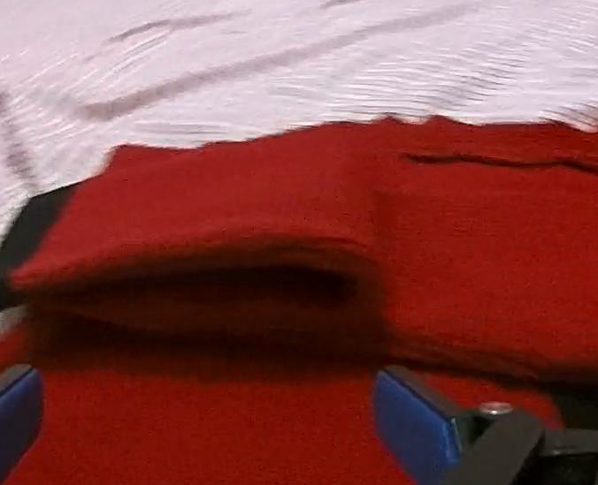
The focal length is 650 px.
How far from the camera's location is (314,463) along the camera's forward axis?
23.3cm

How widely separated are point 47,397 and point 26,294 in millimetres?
48

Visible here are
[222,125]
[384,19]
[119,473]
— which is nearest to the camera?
[119,473]

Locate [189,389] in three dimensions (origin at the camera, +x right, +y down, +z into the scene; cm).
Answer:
(-4.5, 6.1, 27.0)

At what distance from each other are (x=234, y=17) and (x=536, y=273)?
18.88 inches

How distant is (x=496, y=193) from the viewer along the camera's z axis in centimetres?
35.7

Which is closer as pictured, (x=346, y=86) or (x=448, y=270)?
(x=448, y=270)

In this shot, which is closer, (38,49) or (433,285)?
(433,285)

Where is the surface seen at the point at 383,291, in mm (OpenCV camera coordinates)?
(34, 20, 266)

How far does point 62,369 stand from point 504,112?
312 mm

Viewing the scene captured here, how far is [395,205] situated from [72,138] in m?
0.25

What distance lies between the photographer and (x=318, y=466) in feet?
0.76

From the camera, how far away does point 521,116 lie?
1.345 feet

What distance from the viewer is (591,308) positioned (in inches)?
10.30

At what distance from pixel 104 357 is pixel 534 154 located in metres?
0.27

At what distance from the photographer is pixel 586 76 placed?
1.406 feet

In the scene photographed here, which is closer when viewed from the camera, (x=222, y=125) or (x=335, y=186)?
(x=335, y=186)

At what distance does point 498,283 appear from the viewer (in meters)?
0.29

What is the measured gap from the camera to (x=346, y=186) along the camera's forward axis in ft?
1.00

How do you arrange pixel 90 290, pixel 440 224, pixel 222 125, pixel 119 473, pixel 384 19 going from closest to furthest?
pixel 119 473
pixel 90 290
pixel 440 224
pixel 222 125
pixel 384 19

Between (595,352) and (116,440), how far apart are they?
0.625ft

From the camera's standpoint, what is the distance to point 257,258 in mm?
260

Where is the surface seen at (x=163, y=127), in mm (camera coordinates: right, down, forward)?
(-99, -85, 475)
